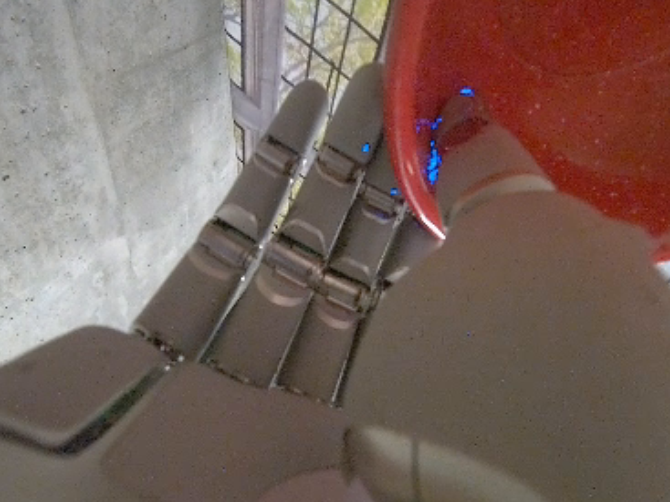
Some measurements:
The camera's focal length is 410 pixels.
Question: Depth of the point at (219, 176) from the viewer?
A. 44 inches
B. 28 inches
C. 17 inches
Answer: A

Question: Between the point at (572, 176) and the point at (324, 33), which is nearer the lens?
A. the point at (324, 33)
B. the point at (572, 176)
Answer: B

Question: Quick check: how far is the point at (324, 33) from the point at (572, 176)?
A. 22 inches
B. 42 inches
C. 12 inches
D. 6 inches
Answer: A

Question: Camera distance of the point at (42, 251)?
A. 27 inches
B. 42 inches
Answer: A

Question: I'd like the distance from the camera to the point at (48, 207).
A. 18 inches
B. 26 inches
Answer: B

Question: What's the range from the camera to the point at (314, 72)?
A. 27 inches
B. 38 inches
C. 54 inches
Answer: A

